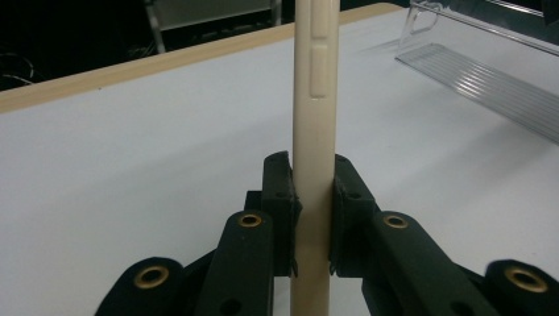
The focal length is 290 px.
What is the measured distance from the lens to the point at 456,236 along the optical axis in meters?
0.203

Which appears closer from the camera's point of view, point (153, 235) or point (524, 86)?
point (153, 235)

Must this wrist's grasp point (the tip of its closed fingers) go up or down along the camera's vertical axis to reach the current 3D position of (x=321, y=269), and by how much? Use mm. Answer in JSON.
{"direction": "down", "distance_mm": 27}

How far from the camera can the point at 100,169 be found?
0.241 m

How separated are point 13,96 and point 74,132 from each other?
0.386ft

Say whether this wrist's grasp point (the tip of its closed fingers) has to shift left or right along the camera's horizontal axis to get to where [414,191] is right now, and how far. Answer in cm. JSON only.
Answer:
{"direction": "right", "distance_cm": 9.9}

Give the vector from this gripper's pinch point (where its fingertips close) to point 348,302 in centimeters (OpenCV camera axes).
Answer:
(3.2, 7.9, 5.7)

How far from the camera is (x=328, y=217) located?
0.283 ft

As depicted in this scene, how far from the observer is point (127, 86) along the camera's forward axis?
33.0 cm

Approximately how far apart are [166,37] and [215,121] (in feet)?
4.659

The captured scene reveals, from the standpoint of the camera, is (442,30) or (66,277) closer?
(66,277)

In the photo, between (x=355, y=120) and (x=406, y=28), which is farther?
(x=406, y=28)

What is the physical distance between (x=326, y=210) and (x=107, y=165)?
0.742 ft

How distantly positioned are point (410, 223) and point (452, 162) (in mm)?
218

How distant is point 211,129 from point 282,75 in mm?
126

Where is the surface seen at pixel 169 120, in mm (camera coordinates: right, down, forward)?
(-111, -38, 288)

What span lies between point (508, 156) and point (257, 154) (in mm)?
230

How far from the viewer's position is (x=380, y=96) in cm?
32.5

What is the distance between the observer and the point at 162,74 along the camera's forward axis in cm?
35.0

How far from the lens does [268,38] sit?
0.435 m

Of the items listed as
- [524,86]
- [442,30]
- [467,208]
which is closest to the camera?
[467,208]

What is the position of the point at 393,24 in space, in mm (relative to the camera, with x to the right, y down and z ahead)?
(191, -225, 477)

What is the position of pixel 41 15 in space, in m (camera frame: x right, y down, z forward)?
(-0.843, -0.508, 1.007)

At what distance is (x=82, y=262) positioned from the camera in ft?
0.607

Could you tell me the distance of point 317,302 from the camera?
0.088 meters

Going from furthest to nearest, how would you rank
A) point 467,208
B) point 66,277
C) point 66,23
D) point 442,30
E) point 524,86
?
point 66,23, point 442,30, point 524,86, point 467,208, point 66,277

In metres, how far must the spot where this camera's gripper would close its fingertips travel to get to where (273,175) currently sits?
0.025
